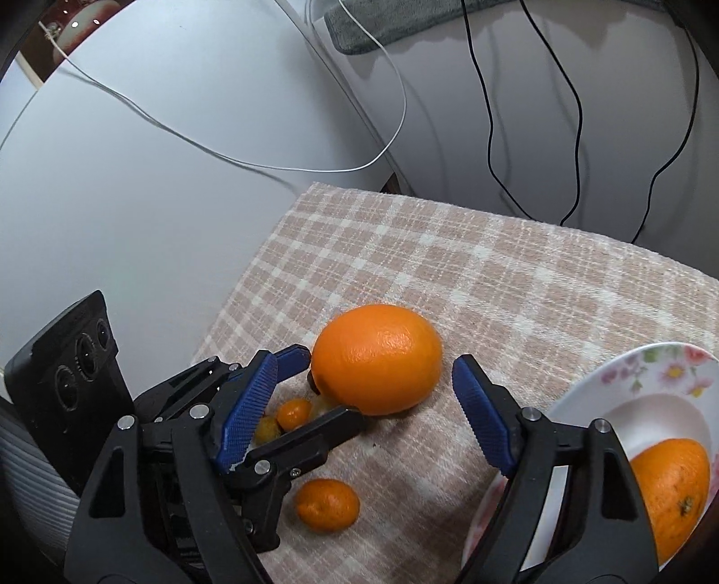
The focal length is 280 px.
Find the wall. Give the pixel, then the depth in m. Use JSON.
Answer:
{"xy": [134, 202], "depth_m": 0.217}

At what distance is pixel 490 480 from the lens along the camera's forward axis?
4.43 inches

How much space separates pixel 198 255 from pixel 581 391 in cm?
37.3

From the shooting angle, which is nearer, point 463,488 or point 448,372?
point 463,488

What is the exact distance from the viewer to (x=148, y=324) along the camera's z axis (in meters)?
0.264

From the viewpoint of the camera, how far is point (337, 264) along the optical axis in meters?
0.256

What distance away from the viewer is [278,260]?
0.307m

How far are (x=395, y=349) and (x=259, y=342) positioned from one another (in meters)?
0.176

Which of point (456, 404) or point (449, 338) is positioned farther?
point (449, 338)

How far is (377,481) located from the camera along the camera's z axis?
0.142 metres

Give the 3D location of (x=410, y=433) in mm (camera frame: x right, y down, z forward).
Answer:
(30, 92, 151)

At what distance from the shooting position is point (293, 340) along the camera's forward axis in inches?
9.31

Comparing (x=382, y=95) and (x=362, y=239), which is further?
(x=382, y=95)

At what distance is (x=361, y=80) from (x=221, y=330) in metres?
0.401

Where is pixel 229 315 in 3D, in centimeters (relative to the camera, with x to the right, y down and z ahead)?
(-16.0, 3.8, 30.6)

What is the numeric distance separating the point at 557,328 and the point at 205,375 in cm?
22.7

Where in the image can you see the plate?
(629, 377)

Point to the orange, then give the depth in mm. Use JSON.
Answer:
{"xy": [377, 359], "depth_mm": 130}

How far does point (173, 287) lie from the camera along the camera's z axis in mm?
280

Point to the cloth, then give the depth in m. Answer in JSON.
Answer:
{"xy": [516, 287], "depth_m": 0.162}

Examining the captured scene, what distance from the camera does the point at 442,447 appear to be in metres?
0.137
